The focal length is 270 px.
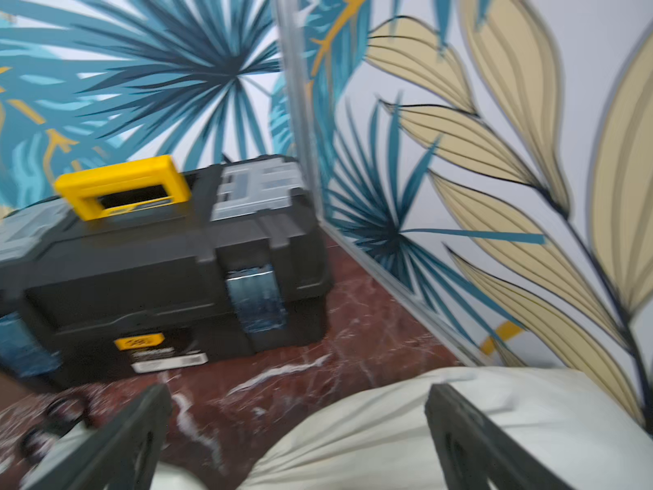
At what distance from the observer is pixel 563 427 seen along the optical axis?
208 millimetres

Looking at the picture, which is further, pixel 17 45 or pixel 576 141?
pixel 17 45

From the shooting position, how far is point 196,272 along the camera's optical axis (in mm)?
260

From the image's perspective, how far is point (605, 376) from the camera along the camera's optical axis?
28.1cm

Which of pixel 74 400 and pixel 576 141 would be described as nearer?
pixel 576 141

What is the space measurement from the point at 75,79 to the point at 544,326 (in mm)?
675

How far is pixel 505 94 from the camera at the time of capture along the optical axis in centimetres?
25.5

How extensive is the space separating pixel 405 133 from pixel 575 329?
258 mm

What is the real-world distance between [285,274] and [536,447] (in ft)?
0.708

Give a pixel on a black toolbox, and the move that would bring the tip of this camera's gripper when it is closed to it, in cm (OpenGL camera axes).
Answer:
[132,263], offset (-17.7, 3.3, -15.0)

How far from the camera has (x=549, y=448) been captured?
197 mm

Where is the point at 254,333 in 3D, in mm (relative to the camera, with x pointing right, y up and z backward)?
(-88, -99, -325)

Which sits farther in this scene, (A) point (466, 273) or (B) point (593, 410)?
(A) point (466, 273)

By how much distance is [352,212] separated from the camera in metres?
0.561

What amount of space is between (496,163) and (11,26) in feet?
1.999

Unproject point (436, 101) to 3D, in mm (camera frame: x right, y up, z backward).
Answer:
(117, 146, -311)

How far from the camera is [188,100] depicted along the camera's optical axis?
1.507 feet

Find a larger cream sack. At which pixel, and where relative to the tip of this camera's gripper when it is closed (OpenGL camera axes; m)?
(378, 424), offset (0.048, -0.079, -0.123)

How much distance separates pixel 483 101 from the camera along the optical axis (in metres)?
0.271
